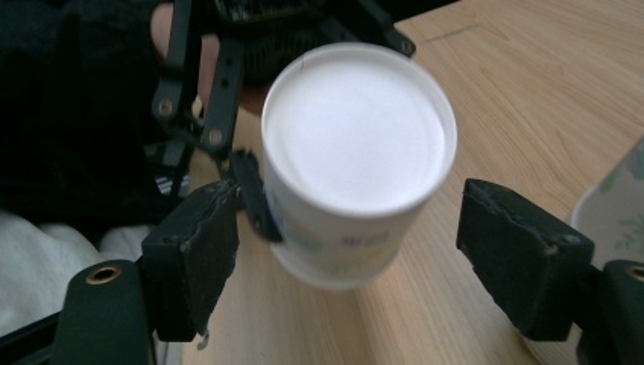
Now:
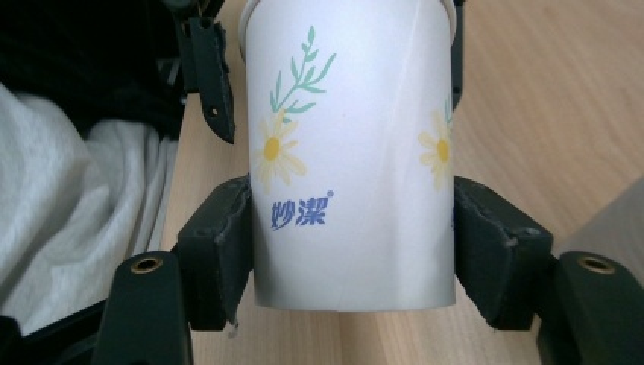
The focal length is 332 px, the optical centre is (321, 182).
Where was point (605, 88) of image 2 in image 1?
[542, 133]
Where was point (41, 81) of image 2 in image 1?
[62, 210]
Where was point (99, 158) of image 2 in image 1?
hidden
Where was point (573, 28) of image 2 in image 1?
[507, 82]
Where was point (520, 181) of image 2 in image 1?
hidden
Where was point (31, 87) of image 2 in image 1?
[53, 217]
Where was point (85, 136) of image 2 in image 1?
[100, 246]
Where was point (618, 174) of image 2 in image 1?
[567, 208]
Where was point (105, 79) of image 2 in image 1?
[114, 195]
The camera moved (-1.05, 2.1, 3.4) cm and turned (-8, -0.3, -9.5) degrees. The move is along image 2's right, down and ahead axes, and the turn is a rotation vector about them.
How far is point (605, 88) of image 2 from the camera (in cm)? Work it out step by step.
Same point in image 1: (542, 133)
Lens distortion: small
With the camera's turn undone = (542, 133) rotated by (8, 0.3, 9.5) degrees = (559, 123)
Parallax in x = 559 - 605 = -46 px
Pixels from centre = 559 - 321 = 238 px
Depth = (focal length × move right - pixels from centre × move ahead) / parallax = (332 × (-1.05) - 238 × 3.4) / (-46) = (-348.6 - 809.2) / (-46) = -1157.8 / (-46) = 25.2 cm
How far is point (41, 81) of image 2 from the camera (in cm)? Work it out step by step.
Same point in image 1: (62, 210)
Lens distortion: small
With the camera's turn undone = (62, 210) rotated by (8, 0.3, 9.5) degrees = (66, 121)
Parallax in y = 121 - 81 = 40 px
Pixels from centre = 121 - 182 = -61 px
Depth = (focal length × move down - pixels from centre × move ahead) / parallax = (332 × 2.1 - (-61) × 3.4) / 40 = (697.2 - (-207.4)) / 40 = 904.6 / 40 = 22.6 cm
